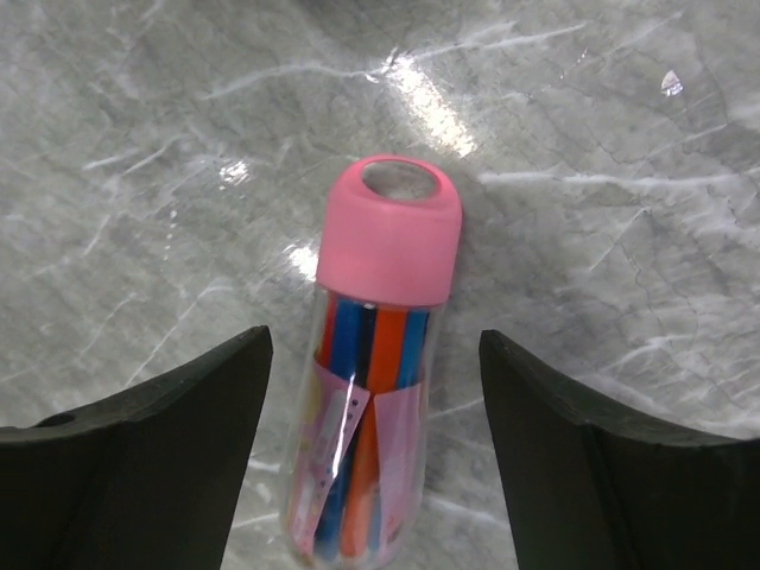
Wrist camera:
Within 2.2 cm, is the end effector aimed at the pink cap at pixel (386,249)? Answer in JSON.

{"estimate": false}

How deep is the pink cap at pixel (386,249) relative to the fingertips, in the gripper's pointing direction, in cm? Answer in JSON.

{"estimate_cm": 0.8}

